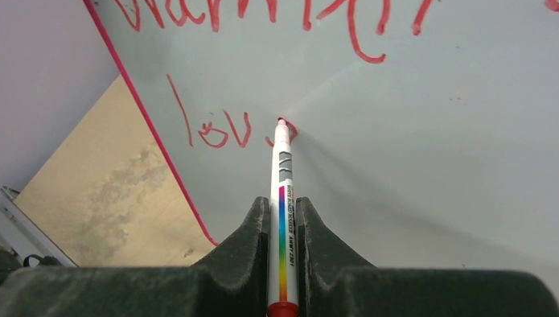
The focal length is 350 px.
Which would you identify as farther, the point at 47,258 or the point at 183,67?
the point at 47,258

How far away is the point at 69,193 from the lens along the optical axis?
519 millimetres

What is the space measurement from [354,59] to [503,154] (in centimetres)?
8.4

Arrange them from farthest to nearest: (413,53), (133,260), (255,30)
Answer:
(133,260), (255,30), (413,53)

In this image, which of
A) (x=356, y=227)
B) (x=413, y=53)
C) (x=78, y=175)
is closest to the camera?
(x=413, y=53)

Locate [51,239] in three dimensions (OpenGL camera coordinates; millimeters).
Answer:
(-317, -113, -486)

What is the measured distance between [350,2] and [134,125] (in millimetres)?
467

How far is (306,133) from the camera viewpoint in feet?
0.69

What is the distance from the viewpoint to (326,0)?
0.15 metres

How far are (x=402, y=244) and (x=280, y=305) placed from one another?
159 mm

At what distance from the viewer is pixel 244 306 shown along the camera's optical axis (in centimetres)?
5.8

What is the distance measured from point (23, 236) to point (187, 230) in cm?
27.7

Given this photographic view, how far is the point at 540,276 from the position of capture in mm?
197

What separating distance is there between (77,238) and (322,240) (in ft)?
1.56

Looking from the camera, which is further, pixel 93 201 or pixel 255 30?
pixel 93 201

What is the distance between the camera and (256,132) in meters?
0.23

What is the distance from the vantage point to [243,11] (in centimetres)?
17.6

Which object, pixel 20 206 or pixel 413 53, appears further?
pixel 20 206

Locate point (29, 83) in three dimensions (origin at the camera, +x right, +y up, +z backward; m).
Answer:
(-0.386, 0.116, -0.547)

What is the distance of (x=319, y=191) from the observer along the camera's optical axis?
0.776 ft

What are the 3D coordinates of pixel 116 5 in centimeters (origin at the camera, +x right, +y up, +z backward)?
(-9.8, 9.2, -21.3)

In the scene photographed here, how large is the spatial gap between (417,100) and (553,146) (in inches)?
2.40

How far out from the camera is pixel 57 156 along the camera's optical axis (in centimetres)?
57.4
